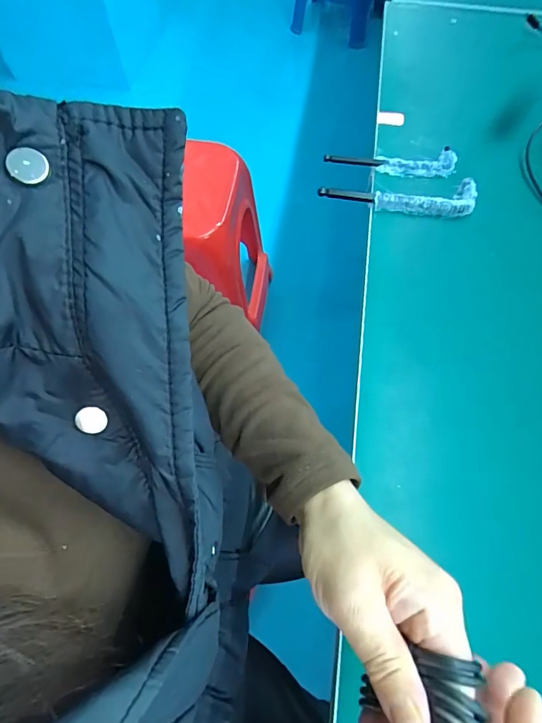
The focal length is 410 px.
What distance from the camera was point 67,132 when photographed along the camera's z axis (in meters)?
0.12

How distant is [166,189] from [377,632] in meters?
0.20

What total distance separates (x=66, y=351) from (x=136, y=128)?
0.237 feet

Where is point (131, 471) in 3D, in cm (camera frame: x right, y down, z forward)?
(-5.3, 4.2, 15.5)

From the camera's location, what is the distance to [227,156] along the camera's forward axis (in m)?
0.95

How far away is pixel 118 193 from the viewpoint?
0.12 metres

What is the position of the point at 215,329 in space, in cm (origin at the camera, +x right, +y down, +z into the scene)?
(-4.3, -2.5, 32.1)

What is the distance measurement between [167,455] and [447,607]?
15.6 cm

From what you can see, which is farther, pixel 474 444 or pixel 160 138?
pixel 474 444

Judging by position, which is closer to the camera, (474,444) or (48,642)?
(48,642)

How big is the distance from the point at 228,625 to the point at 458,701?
9.55 inches

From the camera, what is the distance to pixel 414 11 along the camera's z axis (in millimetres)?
691

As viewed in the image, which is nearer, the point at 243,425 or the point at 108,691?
the point at 108,691

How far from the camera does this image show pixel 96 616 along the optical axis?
0.18 meters

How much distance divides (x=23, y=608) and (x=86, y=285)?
0.13 metres

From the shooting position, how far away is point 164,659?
162 millimetres

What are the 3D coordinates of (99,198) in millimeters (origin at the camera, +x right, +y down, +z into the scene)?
(-50, -48, 119)

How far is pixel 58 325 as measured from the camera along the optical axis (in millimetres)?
122

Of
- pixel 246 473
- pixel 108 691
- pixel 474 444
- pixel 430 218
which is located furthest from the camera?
pixel 474 444

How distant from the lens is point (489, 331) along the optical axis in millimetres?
552

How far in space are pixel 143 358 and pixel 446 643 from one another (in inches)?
7.24

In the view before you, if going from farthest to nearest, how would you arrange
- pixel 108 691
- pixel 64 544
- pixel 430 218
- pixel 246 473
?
pixel 430 218 → pixel 246 473 → pixel 64 544 → pixel 108 691

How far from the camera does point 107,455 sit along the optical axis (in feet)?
0.49
